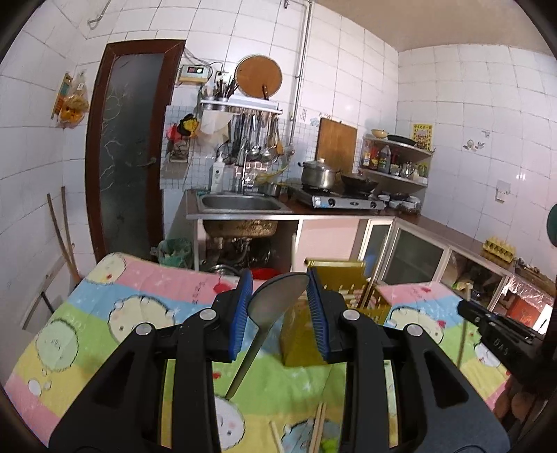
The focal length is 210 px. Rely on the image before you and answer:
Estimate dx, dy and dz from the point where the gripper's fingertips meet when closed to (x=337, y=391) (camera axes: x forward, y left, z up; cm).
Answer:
(11.4, -9.0, -22.4)

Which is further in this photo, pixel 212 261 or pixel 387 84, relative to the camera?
pixel 387 84

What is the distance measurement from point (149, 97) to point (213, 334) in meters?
1.61

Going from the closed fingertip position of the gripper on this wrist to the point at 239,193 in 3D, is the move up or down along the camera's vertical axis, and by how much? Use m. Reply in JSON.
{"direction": "up", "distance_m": 0.237}

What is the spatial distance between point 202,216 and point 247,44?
1339mm

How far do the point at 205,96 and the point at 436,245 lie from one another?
188.8 centimetres

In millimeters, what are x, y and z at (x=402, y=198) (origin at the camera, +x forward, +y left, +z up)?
(1926, -1267, 241)

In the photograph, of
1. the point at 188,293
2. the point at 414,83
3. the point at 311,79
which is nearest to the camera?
the point at 188,293

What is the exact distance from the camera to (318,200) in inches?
50.83

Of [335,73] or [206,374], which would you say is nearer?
[206,374]

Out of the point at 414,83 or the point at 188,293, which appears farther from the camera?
the point at 414,83

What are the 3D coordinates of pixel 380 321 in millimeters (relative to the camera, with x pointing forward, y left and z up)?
(282, -158, -155)

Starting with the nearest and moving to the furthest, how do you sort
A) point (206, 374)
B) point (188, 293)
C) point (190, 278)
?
point (206, 374), point (188, 293), point (190, 278)

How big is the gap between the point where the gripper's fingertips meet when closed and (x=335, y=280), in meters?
0.23

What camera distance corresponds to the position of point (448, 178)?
153.0cm

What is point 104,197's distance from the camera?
1.18 m

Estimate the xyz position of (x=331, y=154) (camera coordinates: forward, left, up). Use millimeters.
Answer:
(1784, -461, 588)

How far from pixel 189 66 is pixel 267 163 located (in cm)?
93.7

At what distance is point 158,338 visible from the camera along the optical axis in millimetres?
62

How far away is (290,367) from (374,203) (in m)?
1.46

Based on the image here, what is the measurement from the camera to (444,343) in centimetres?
31.0

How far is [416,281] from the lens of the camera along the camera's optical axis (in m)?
1.37

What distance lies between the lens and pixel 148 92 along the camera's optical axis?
3.541 feet

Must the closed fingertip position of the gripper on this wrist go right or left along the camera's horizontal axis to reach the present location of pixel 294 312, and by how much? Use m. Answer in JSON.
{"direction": "right", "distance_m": 0.022}

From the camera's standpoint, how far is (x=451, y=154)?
4.831ft

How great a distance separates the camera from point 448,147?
148.8 cm
